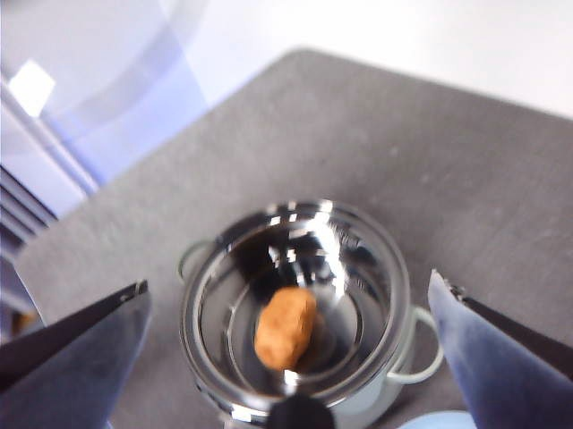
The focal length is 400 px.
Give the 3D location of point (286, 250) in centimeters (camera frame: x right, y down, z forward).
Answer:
(-0.9, 4.8, 51.2)

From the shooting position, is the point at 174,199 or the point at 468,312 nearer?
the point at 468,312

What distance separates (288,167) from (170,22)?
996mm

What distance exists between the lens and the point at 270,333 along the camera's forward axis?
1.380 feet

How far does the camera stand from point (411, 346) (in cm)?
37.5

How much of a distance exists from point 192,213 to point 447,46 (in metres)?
0.535

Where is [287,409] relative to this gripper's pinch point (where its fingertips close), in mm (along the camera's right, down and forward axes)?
(-2, 59, 42)

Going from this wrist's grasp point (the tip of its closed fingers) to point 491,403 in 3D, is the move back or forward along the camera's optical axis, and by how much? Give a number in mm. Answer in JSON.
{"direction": "back", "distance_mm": 34}

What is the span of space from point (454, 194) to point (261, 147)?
360 millimetres

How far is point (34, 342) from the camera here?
86 millimetres

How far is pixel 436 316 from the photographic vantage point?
0.414 feet

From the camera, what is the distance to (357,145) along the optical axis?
2.357ft

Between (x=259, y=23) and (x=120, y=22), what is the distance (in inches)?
21.32

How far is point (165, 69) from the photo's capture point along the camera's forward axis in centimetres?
148.0

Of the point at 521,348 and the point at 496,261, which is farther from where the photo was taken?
the point at 496,261

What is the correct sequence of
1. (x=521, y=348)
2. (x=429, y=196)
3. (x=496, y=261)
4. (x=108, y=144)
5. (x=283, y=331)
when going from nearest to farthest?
(x=521, y=348) < (x=283, y=331) < (x=496, y=261) < (x=429, y=196) < (x=108, y=144)

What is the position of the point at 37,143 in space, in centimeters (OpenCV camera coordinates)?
(-82.5, -22.5, 130.4)

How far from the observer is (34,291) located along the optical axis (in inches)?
26.50

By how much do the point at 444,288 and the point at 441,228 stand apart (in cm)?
47.6

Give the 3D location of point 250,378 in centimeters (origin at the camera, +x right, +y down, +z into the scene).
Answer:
(-4.8, 18.2, 44.5)

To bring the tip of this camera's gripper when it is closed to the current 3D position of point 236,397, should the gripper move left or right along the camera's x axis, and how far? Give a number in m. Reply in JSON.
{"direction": "left", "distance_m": 0.051}

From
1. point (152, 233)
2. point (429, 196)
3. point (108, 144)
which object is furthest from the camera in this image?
point (108, 144)

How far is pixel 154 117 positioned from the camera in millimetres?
1541

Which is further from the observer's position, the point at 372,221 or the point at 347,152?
the point at 347,152

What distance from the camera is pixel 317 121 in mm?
786

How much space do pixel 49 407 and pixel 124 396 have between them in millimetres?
516

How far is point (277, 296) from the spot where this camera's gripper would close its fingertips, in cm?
32.2
